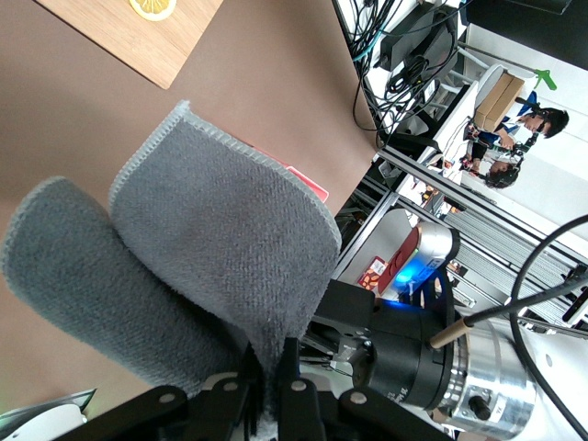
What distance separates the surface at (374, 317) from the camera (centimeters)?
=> Approximately 26.2cm.
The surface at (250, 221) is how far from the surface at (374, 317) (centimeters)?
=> Roughly 15.1cm.
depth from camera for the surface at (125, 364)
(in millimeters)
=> Roughly 149mm.
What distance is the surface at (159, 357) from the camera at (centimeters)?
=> That's 14.5cm.
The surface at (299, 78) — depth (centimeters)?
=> Estimated at 69.8cm.
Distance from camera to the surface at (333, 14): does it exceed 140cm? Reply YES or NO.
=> NO.
